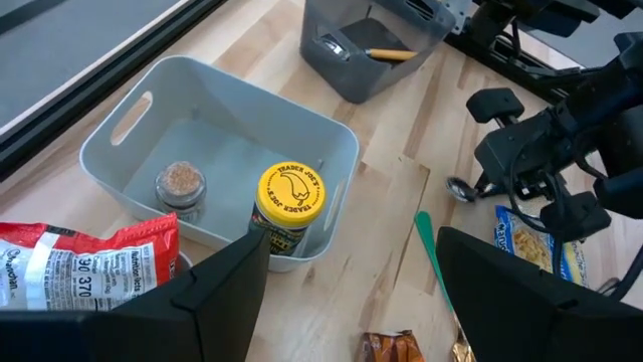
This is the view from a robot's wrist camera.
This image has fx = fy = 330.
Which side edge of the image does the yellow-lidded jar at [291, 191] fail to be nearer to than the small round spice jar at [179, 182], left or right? left
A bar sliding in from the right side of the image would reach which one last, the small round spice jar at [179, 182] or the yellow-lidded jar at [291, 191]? the small round spice jar
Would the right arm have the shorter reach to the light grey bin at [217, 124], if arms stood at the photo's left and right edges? no
